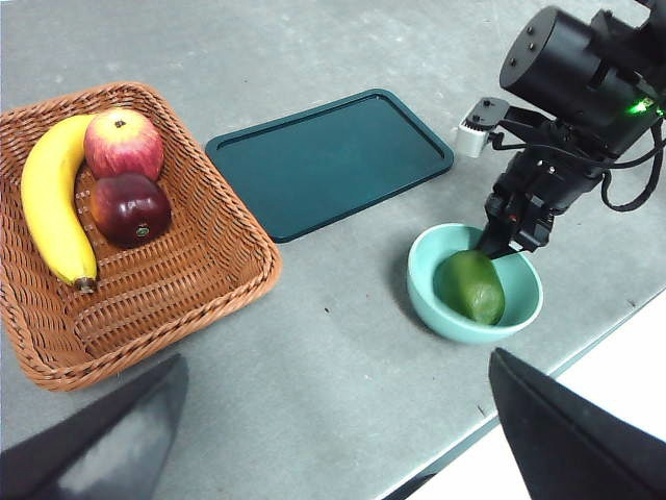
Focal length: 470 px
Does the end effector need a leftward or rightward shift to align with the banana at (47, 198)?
Left.

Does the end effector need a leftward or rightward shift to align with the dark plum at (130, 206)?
Left.

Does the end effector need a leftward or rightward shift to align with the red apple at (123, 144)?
Left.

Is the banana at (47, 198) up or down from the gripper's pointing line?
Down.

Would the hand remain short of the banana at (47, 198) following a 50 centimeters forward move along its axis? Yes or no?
No.

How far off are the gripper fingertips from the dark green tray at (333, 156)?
44.3 centimeters.

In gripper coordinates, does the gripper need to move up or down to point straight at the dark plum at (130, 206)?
Down.

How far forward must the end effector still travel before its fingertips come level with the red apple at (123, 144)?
32.1 centimeters.

